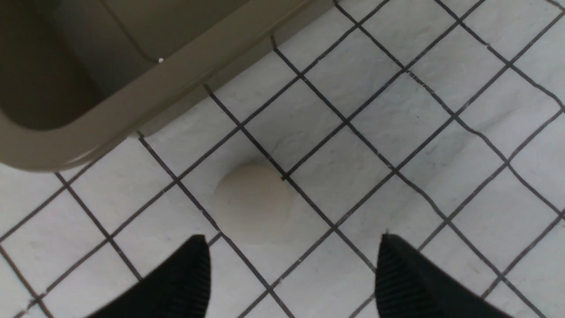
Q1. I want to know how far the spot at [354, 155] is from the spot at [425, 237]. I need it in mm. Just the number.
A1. 59

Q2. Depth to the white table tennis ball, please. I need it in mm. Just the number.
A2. 220

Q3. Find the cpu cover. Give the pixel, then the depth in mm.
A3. No cpu cover in this image

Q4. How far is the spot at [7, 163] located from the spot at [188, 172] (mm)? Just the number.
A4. 98

